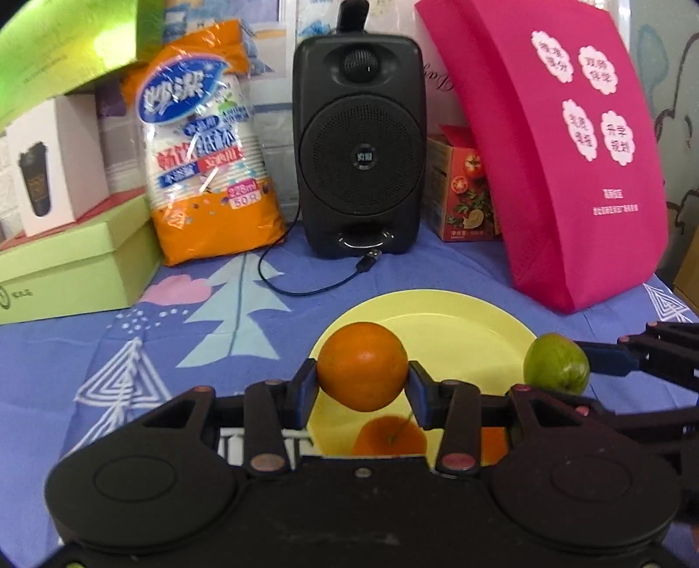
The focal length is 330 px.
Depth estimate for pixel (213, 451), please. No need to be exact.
60 mm
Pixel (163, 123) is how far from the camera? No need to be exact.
258 mm
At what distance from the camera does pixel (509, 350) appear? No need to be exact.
243 mm
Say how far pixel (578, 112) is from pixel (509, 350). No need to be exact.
277 mm
